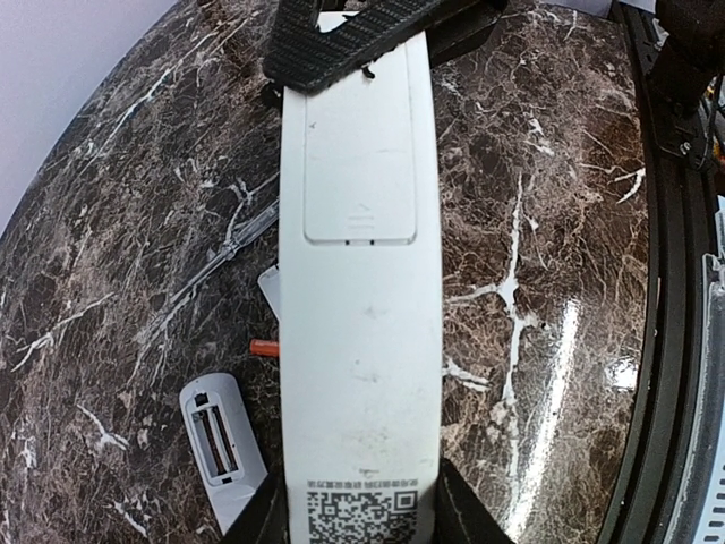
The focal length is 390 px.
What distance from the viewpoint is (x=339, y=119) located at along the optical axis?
3.22 inches

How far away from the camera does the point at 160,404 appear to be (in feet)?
0.851

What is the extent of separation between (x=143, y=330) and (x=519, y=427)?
289mm

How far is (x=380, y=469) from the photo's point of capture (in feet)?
0.261

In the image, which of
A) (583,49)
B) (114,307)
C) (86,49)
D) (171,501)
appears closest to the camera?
(171,501)

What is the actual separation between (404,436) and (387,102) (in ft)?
0.244

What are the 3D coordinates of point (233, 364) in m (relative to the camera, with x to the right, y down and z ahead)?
(-0.085, 0.064, 0.263)

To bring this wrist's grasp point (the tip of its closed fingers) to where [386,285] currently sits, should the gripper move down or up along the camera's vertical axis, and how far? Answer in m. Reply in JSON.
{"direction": "up", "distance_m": 0.052}

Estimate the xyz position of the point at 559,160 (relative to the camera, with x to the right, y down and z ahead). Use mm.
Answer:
(174, -95, 287)

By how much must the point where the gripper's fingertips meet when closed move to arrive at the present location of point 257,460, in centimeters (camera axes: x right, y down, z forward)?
(-6.4, 6.6, 13.3)

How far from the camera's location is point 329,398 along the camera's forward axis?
0.265 ft

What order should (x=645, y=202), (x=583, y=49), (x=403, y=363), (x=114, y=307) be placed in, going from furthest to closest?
(x=583, y=49) > (x=114, y=307) > (x=645, y=202) > (x=403, y=363)

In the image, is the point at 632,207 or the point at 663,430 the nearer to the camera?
the point at 663,430

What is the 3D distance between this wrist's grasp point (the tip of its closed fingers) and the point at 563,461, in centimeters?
18.6

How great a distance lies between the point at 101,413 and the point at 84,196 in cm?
24.4

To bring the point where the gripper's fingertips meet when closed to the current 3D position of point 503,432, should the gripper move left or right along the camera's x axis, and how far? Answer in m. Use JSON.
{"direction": "right", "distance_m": 0.093}

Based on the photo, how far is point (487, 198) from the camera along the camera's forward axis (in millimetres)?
283

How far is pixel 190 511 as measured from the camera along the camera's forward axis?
0.225 metres

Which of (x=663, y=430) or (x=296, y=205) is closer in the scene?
(x=296, y=205)

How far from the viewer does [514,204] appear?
0.277 m

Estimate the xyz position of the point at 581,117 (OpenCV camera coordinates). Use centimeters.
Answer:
(21.4, -14.6, 30.1)

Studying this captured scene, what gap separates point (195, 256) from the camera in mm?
303

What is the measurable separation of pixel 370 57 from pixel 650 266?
0.281m

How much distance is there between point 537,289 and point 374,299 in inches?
8.22

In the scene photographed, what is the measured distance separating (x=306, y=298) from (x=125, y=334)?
0.907 ft

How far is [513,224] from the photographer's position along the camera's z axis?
0.271 meters

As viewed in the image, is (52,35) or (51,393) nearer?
(51,393)
